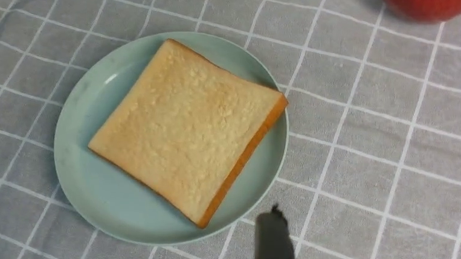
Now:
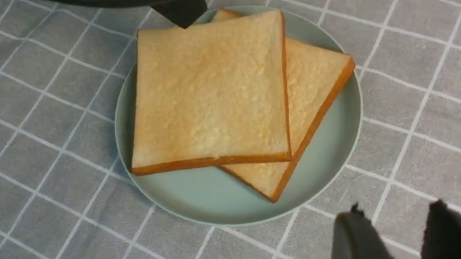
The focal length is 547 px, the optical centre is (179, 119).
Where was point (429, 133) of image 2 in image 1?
[350, 144]
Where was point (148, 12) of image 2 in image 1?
[83, 39]
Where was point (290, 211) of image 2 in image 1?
[228, 225]
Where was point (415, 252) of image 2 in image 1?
[344, 257]
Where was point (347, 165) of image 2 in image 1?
[277, 178]
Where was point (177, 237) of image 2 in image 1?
out of view
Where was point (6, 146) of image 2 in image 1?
out of view
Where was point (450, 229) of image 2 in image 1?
on the gripper
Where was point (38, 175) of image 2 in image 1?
out of view
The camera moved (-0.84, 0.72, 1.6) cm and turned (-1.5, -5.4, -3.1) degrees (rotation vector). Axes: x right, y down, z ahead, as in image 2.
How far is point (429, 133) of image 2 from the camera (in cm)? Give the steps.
In image 1: (350, 144)
Lens distortion: small
With the camera's turn undone = (350, 144) rotated by (1.5, 5.4, 3.1) degrees = (407, 141)
Disparity in x = 407 − 429 = -22 px
Pixels from centre = 407 − 179 = 228 px
Depth = (focal length × move right − pixels from centre × move ahead) ÷ disparity = (547 × (-0.84) − 228 × 1.6) ÷ (-22) = (-459.48 − 364.8) ÷ (-22) = -824.28 ÷ (-22) = 37.5 cm
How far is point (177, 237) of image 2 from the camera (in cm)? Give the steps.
In image 1: out of view, so can't triangulate
Estimated depth ≈ 39.6 cm
